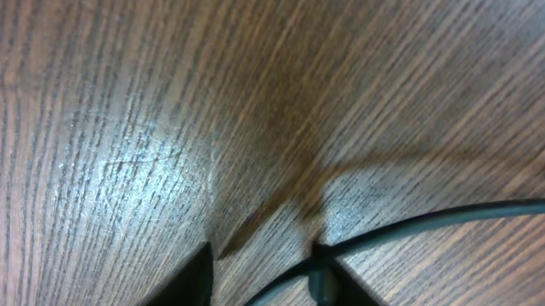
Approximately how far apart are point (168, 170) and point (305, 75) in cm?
4.6

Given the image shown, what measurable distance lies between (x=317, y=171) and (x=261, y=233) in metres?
0.029

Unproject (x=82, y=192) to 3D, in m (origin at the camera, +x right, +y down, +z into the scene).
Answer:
(-0.058, 0.012, 0.088)

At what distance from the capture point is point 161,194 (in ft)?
0.290

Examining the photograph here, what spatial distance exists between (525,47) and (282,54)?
55 millimetres

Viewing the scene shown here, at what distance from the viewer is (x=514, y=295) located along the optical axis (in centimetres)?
10.9

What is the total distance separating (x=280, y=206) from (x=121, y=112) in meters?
0.052

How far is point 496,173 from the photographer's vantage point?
0.084 m

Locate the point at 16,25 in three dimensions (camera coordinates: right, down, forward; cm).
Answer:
(-5.9, -3.0, 6.6)

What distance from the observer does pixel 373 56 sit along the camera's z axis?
6.9 centimetres

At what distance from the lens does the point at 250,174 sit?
8.5 cm

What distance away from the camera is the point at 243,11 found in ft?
0.211

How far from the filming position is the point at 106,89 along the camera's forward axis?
73 mm

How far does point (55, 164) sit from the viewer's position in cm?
8.4

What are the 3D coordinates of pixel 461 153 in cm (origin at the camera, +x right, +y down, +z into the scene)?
(5.1, 0.0, 8.1)

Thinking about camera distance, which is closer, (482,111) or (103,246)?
(482,111)

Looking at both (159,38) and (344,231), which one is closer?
(159,38)

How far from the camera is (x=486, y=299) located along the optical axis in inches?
4.35

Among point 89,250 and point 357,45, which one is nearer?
point 357,45

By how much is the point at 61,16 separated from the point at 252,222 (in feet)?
0.238
